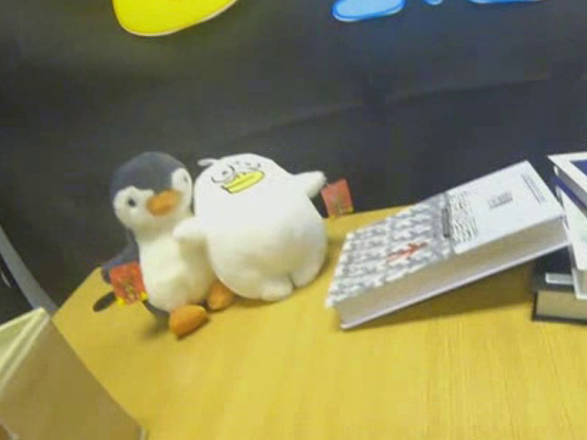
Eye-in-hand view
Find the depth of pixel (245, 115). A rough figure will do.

83 cm.

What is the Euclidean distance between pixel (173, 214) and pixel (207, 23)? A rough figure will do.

46 cm.

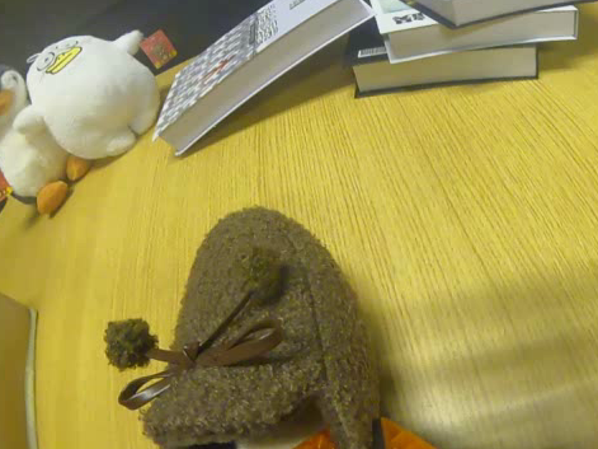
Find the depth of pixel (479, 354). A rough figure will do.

18 cm.

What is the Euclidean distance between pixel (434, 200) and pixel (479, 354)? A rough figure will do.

12 cm.

